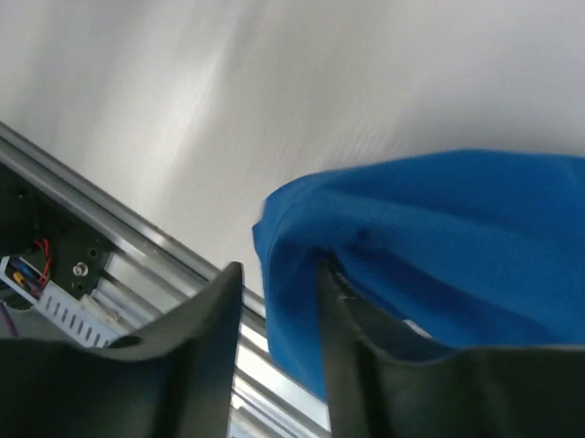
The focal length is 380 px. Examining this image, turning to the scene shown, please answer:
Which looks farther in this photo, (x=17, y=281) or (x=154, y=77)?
(x=17, y=281)

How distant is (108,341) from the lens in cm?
36.4

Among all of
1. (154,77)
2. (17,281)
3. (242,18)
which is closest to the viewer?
(242,18)

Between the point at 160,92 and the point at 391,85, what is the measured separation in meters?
0.184

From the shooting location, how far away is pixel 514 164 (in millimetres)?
240

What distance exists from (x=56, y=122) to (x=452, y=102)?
1.111 feet

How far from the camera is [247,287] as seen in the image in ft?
1.025

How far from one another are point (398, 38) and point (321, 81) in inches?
2.28

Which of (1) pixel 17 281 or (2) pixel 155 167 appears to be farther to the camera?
(1) pixel 17 281

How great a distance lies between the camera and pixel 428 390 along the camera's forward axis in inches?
1.80

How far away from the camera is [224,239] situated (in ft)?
1.020

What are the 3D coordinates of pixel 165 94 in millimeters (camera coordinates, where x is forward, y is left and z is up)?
(305, 104, 102)

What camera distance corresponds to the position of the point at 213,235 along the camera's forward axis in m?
0.313

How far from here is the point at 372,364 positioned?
0.060 meters

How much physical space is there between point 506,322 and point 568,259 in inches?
2.15

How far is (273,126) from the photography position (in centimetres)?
28.3

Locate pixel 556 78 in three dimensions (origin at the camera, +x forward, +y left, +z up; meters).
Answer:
(0.226, -0.160, 0.085)

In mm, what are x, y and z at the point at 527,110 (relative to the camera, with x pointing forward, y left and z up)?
(233, -147, 68)

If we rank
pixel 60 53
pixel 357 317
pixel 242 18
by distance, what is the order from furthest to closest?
1. pixel 60 53
2. pixel 242 18
3. pixel 357 317

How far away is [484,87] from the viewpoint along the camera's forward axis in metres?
0.238

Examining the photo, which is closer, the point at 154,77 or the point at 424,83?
the point at 424,83

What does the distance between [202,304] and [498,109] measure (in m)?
0.228

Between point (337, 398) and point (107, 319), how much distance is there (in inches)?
12.97
